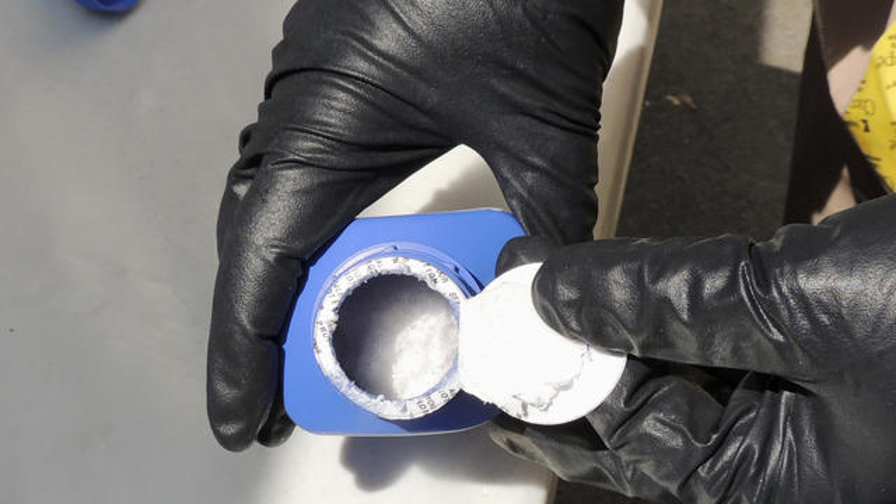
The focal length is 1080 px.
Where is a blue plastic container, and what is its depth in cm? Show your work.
Position in the image: (359, 247)
Edges: (305, 429), (471, 210)
Size in the image = √((471 - 305)² + (429 - 210)²) = 275 px
True size ≈ 8.4 cm
Depth = focal length · true size / size in the image = 1080 · 8.4 / 275 = 33.0 cm
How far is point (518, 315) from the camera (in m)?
0.313
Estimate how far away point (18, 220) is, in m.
0.385
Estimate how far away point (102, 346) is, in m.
0.376
